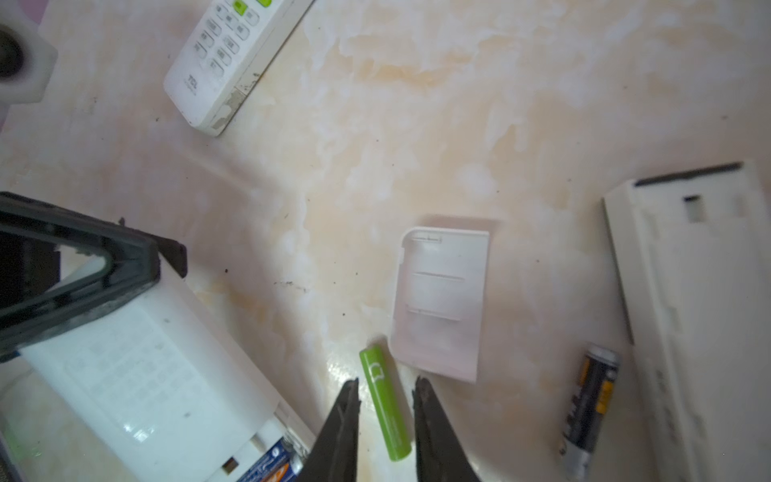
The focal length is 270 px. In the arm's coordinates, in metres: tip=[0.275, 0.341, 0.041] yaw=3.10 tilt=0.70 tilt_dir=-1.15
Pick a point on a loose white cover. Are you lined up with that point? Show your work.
Loose white cover: at (443, 301)
Where the gripper would land, going straight down: (405, 369)
Error right in the image ≈ 0.019 m
Error up in the image ≈ 0.029 m
Image right, in the arm's axes = (cos(yaw), sin(yaw)) = (cos(3.10), sin(3.10)) = (-0.999, 0.042)
Image up, in the arm's axes = (-sin(yaw), cos(yaw)) = (-0.042, -0.999)
Move = error right × image right + error up × image up = 0.019 × (-0.999, 0.042) + 0.029 × (-0.042, -0.999) = (-0.020, -0.028) m
Goal = tip + move = (0.275, 0.341) + (-0.020, -0.028) = (0.255, 0.313) m
Length of the move = √((-0.020)² + (-0.028)²) = 0.034 m
Lined up (within 0.02 m)? 0.034 ≥ 0.02, so no
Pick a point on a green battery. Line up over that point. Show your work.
Green battery: at (384, 401)
Where the gripper would land, going straight down: (405, 369)
Error right in the image ≈ -0.007 m
Error up in the image ≈ -0.010 m
Image right, in the arm's axes = (cos(yaw), sin(yaw)) = (cos(3.10), sin(3.10)) = (-0.999, 0.042)
Image up, in the arm's axes = (-sin(yaw), cos(yaw)) = (-0.042, -0.999)
Move = error right × image right + error up × image up = -0.007 × (-0.999, 0.042) + (-0.010) × (-0.042, -0.999) = (0.007, 0.010) m
Goal = tip + move = (0.275, 0.341) + (0.007, 0.010) = (0.282, 0.351) m
Length of the move = √(0.007² + 0.010²) = 0.012 m
Lined up already (within 0.02 m)? 0.012 < 0.02, so yes
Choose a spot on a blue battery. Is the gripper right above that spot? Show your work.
Blue battery: at (271, 463)
Where the gripper would land, going straight down: (405, 369)
Error right in the image ≈ -0.056 m
Error up in the image ≈ -0.036 m
Image right, in the arm's axes = (cos(yaw), sin(yaw)) = (cos(3.10), sin(3.10)) = (-0.999, 0.042)
Image up, in the arm's axes = (-sin(yaw), cos(yaw)) = (-0.042, -0.999)
Move = error right × image right + error up × image up = -0.056 × (-0.999, 0.042) + (-0.036) × (-0.042, -0.999) = (0.057, 0.034) m
Goal = tip + move = (0.275, 0.341) + (0.057, 0.034) = (0.332, 0.375) m
Length of the move = √(0.057² + 0.034²) = 0.066 m
Lined up (within 0.02 m)? 0.066 ≥ 0.02, so no
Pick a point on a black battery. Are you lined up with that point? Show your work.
Black battery: at (590, 401)
Where the gripper would land, going straight down: (405, 369)
Error right in the image ≈ 0.068 m
Error up in the image ≈ -0.002 m
Image right, in the arm's axes = (cos(yaw), sin(yaw)) = (cos(3.10), sin(3.10)) = (-0.999, 0.042)
Image up, in the arm's axes = (-sin(yaw), cos(yaw)) = (-0.042, -0.999)
Move = error right × image right + error up × image up = 0.068 × (-0.999, 0.042) + (-0.002) × (-0.042, -0.999) = (-0.068, 0.005) m
Goal = tip + move = (0.275, 0.341) + (-0.068, 0.005) = (0.207, 0.346) m
Length of the move = √((-0.068)² + 0.005²) = 0.068 m
Lined up (within 0.02 m)? 0.068 ≥ 0.02, so no
